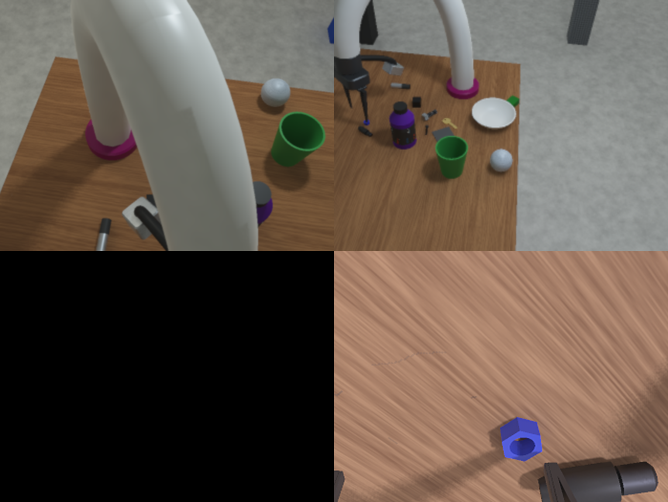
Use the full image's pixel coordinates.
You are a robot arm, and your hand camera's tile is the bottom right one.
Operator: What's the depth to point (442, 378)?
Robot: 4.7 inches.
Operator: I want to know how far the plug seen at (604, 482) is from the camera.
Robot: 5.4 inches.
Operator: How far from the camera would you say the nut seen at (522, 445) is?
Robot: 5.4 inches.
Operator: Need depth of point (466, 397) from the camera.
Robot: 4.9 inches.
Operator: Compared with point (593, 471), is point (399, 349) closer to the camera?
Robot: Yes.
